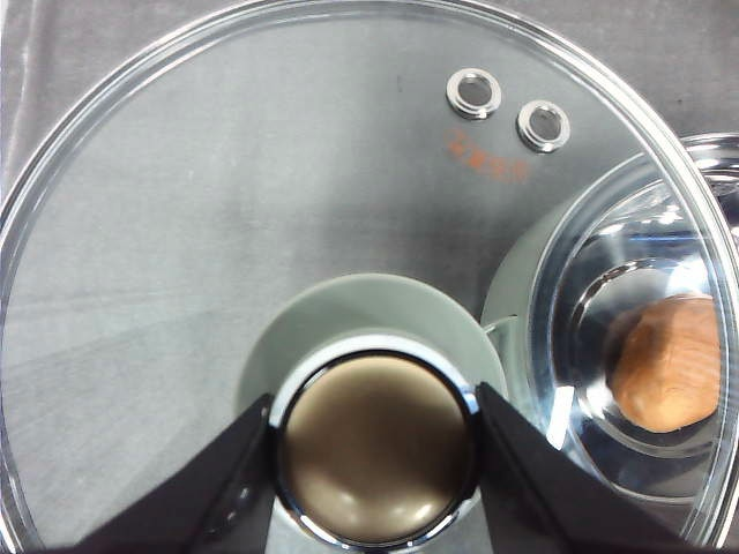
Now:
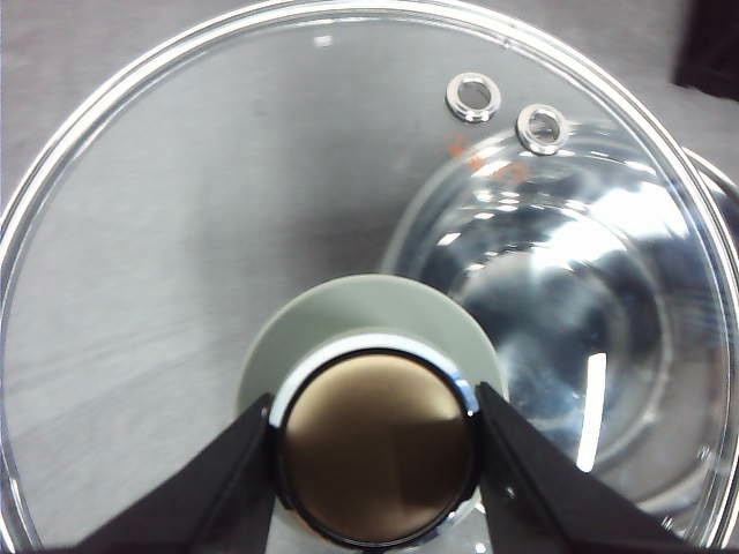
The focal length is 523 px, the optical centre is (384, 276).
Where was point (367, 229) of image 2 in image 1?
[493, 220]
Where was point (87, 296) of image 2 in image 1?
[218, 244]
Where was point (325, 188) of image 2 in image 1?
[455, 173]
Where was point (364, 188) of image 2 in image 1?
[495, 178]
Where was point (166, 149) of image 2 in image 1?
[308, 114]
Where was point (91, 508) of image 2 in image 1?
[196, 444]
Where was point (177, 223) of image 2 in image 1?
[308, 187]
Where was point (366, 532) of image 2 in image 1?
moved
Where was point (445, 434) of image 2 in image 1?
on the gripper
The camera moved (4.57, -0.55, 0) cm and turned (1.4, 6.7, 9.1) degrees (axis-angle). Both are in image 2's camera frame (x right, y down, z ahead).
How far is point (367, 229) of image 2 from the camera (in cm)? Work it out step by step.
Same point in image 1: (493, 220)
Lens distortion: small
Without the rotation = (493, 220) rotated by (-1.4, -6.7, -9.1) degrees = (422, 222)
Parallax in x = 422 - 367 = 55 px
Pixels from centre = 422 - 384 = 38 px
Depth = (focal length * move right - pixels from centre * move ahead) / parallax = (523 * 4.57 - 38 * 0) / 55 = (2390.11 - 0) / 55 = 2390.11 / 55 = 43.5 cm
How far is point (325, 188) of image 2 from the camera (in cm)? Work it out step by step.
Same point in image 1: (455, 173)
Lens distortion: small
Without the rotation = (455, 173) rotated by (-1.4, -6.7, -9.1) degrees = (378, 182)
Parallax in x = 378 - 325 = 53 px
Pixels from centre = 378 - 384 = -6 px
Depth = (focal length * move right - pixels from centre * move ahead) / parallax = (523 * 4.57 - (-6) * 0) / 53 = (2390.11 - 0) / 53 = 2390.11 / 53 = 45.1 cm
